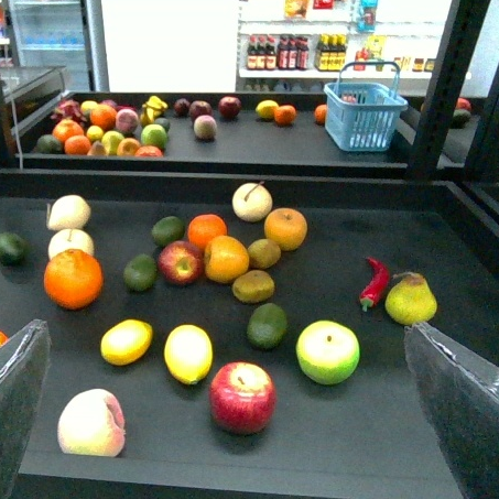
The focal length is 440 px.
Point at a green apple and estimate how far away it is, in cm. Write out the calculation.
Position in the image: (326, 345)
Edges: (298, 338), (356, 367)
Span in pixels = √((356 − 298)² + (367 − 338)²) = 65 px
Actual span ≈ 8.3 cm
Distance from the camera = focal length × actual span / span in pixels = 440 × 8.3 / 65 = 56.2 cm
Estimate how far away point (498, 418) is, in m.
0.074
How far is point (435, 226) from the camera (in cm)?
97.3
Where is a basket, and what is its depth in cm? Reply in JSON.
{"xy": [362, 108], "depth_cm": 132.8}
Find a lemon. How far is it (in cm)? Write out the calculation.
Position in the image: (126, 342)
Edges: (100, 342), (150, 342)
Span in pixels = 150 − 100 = 50 px
Actual span ≈ 7.1 cm
Distance from the camera = focal length × actual span / span in pixels = 440 × 7.1 / 50 = 62.5 cm
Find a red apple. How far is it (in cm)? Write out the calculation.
Position in the image: (243, 393)
Edges: (242, 361), (242, 434)
Span in pixels = 434 − 361 = 73 px
Actual span ≈ 8.4 cm
Distance from the camera = focal length × actual span / span in pixels = 440 × 8.4 / 73 = 50.6 cm
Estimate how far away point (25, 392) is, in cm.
8.8
